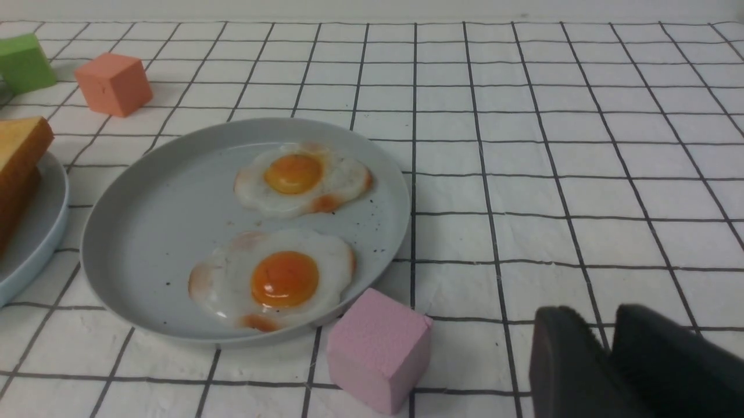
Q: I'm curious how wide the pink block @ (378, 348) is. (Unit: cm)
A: That'd be about 4.7 centimetres.
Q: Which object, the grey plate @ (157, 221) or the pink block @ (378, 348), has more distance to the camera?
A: The grey plate sits farther back.
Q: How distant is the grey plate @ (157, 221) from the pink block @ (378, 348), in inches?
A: That's roughly 7.1 inches.
